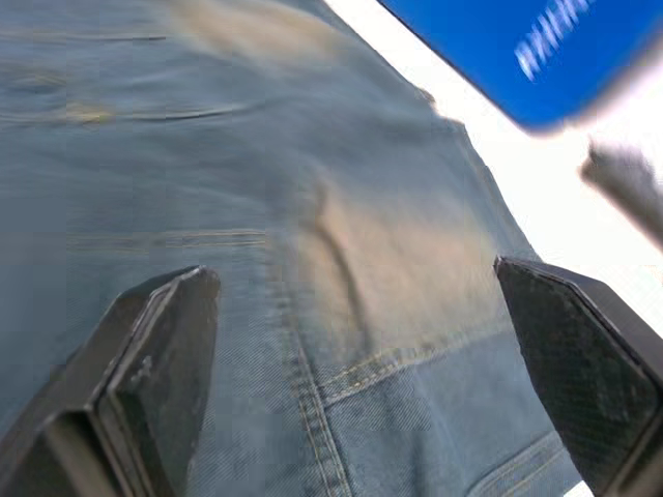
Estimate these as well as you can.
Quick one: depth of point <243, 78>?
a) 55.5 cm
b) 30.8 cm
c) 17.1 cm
b

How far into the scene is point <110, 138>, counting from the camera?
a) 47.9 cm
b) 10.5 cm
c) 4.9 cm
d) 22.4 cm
d

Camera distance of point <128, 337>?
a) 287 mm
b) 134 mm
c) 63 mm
c

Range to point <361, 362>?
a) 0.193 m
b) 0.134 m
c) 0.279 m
a

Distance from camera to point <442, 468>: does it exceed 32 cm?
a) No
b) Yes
a

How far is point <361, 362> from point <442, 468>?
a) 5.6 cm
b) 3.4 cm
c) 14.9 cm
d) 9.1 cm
a

